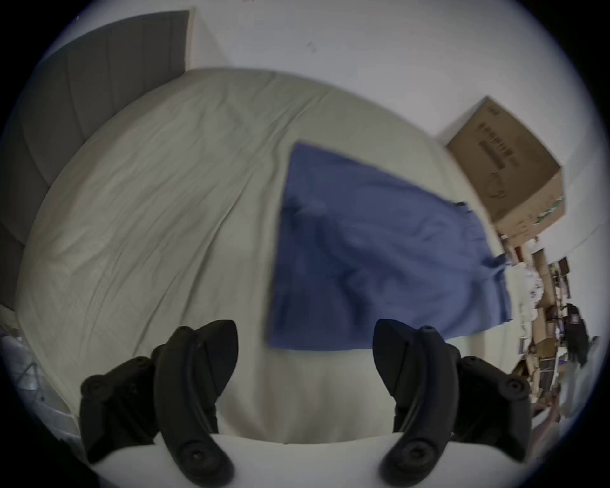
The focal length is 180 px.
the point at 231,227 z-depth (millimetres)	186
distance camera to the point at 452,153 (millimetres)	733
the point at 317,304 or the point at 390,265 nearer camera	point at 317,304
the point at 228,134 distance from lens (millimetres)	255
spatial distance the point at 453,163 to the point at 390,265 (millimetres)	835
